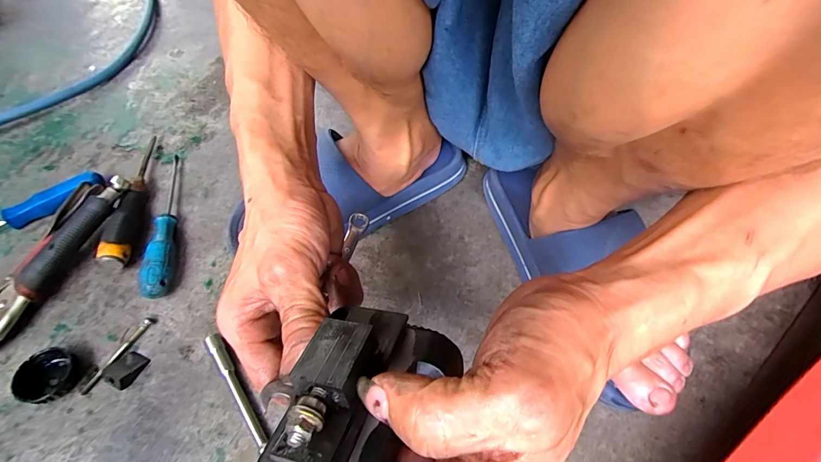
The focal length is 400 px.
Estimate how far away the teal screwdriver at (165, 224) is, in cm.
44.4
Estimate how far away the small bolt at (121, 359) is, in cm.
36.7
